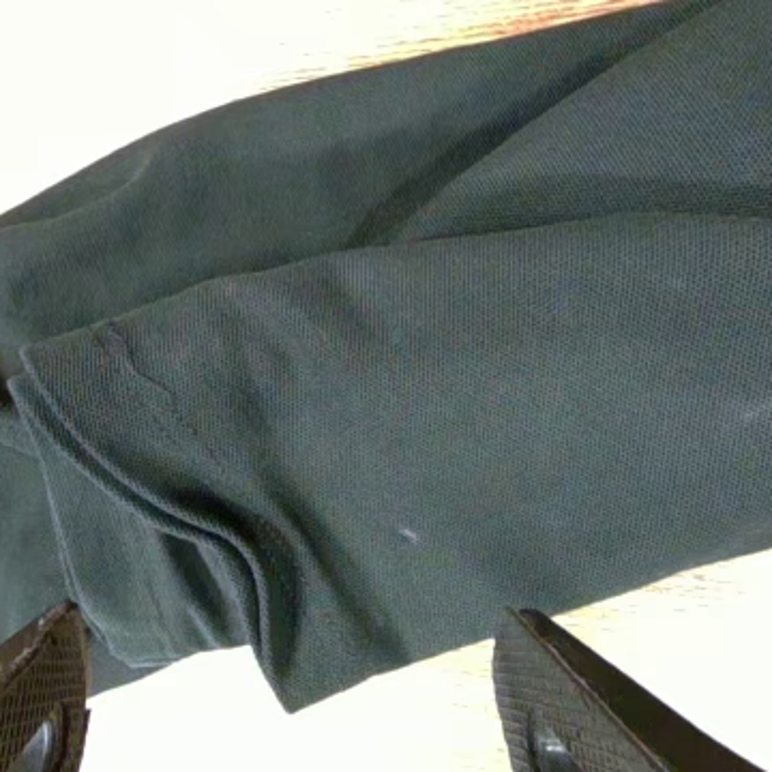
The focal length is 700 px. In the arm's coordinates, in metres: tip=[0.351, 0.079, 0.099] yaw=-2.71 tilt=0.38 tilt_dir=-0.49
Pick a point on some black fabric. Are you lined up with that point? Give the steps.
Black fabric: at (500, 329)
Going straight down, the gripper lands at: (391, 471)
Gap right in the image ≈ 0.027 m
Gap up in the image ≈ 0.038 m
Image right, in the arm's axes = (cos(yaw), sin(yaw)) = (cos(-2.71), sin(-2.71)) = (-0.908, -0.418)
Image up, in the arm's axes = (-sin(yaw), cos(yaw)) = (0.418, -0.908)
Move = gap right × image right + gap up × image up = 0.027 × (-0.908, -0.418) + 0.038 × (0.418, -0.908) = (-0.009, -0.046) m
New position = tip + move = (0.351, 0.079) + (-0.009, -0.046) = (0.342, 0.033) m
Distance to move = √((-0.009)² + (-0.046)²) = 0.047 m
Lined up (within 0.02 m)? 0.047 ≥ 0.02, so no
